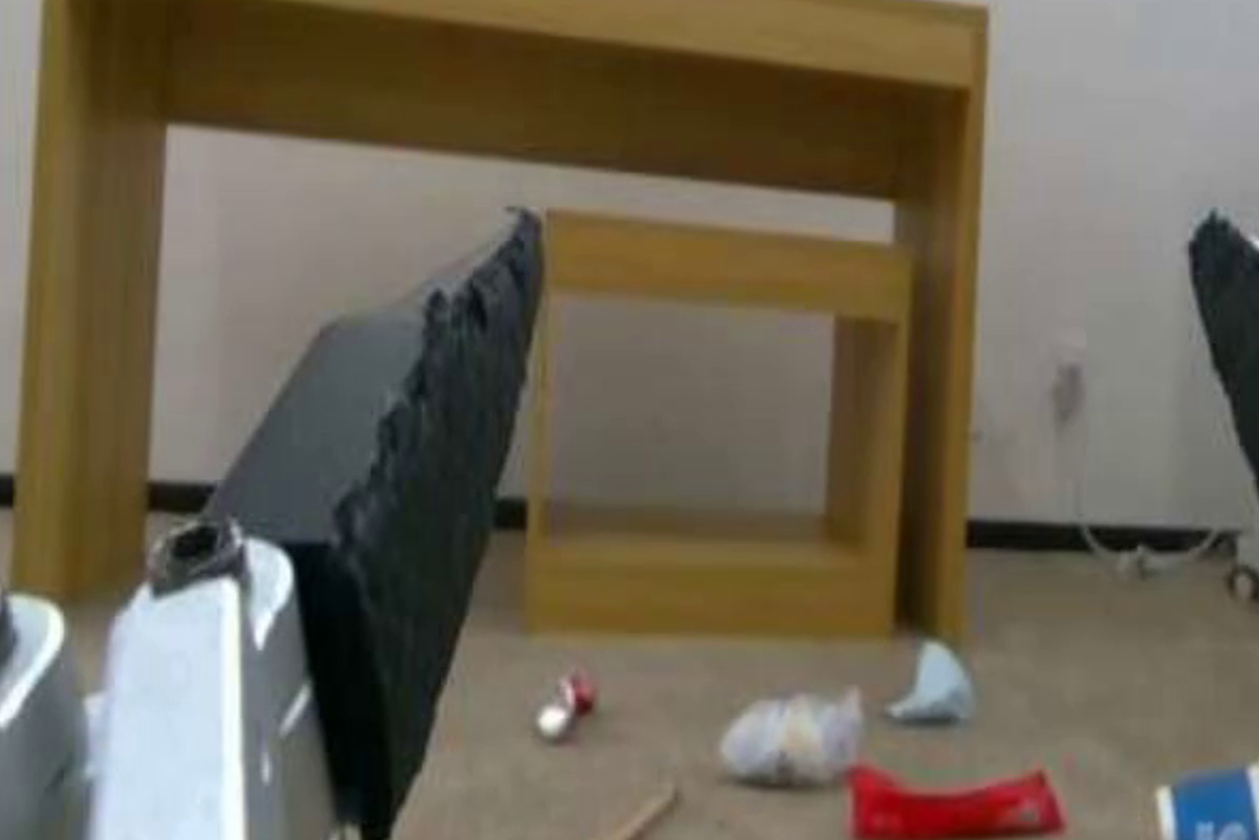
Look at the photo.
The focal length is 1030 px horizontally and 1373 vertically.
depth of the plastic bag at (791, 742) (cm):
111
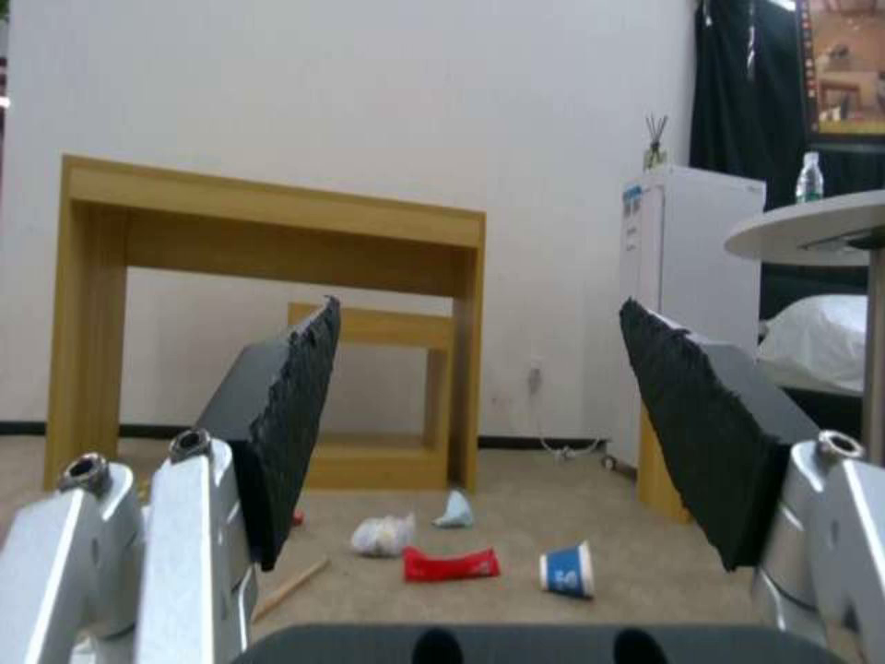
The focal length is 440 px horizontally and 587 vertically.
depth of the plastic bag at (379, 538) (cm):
108
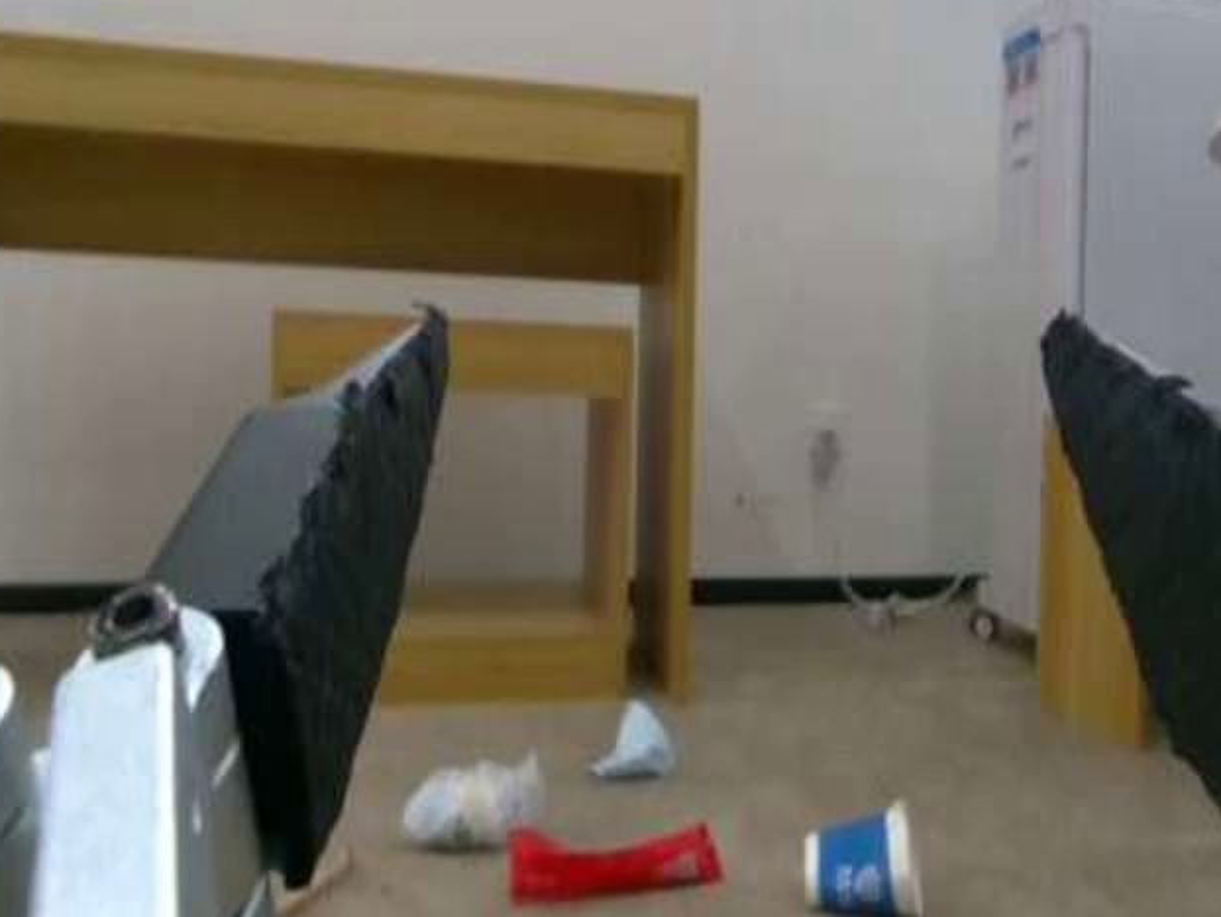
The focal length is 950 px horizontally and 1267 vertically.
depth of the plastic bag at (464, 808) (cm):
107
